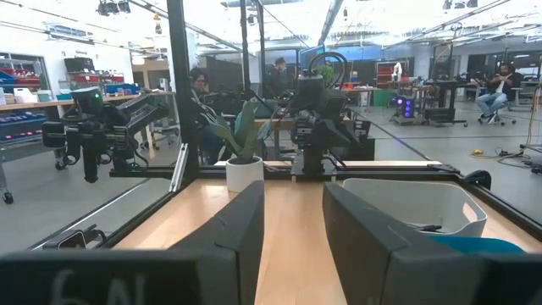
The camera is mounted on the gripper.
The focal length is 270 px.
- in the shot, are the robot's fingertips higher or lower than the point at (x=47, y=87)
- Lower.
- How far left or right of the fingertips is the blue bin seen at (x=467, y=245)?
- 24.1cm to the right.
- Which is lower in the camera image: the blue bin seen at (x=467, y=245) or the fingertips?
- The blue bin seen at (x=467, y=245).
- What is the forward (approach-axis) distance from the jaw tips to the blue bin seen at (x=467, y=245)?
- 18.3cm.
